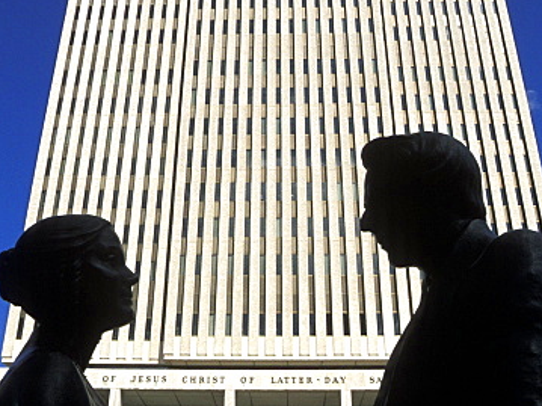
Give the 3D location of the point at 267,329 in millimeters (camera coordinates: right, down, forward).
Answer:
(-162, 7815, 45565)

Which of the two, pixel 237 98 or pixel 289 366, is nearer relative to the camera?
pixel 289 366

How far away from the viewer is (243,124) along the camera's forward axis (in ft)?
172

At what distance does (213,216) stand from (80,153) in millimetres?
10734

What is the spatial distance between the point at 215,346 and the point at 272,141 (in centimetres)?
1535

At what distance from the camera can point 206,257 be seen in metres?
48.0

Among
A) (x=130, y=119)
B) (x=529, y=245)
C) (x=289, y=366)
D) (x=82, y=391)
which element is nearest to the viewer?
(x=529, y=245)

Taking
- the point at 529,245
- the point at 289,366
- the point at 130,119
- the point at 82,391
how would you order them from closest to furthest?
the point at 529,245
the point at 82,391
the point at 289,366
the point at 130,119

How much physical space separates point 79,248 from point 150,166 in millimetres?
48914

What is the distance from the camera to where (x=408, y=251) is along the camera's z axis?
9.03 feet

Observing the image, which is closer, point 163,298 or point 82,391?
point 82,391

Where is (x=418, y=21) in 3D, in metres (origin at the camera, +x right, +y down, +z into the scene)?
(11.68, -14.36, 55.59)

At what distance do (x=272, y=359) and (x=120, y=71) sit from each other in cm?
2505

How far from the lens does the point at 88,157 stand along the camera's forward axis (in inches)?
2011

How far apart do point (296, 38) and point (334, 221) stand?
16.0 m

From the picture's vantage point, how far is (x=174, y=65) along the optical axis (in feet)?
181

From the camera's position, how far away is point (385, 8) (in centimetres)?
5631

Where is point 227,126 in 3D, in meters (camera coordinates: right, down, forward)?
(-3.19, -5.76, 52.55)

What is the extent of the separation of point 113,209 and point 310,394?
719 inches

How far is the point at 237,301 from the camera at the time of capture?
4633 centimetres

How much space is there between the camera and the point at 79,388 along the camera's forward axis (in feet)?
8.79

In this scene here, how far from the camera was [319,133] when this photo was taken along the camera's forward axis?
51967mm

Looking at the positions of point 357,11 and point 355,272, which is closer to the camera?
point 355,272
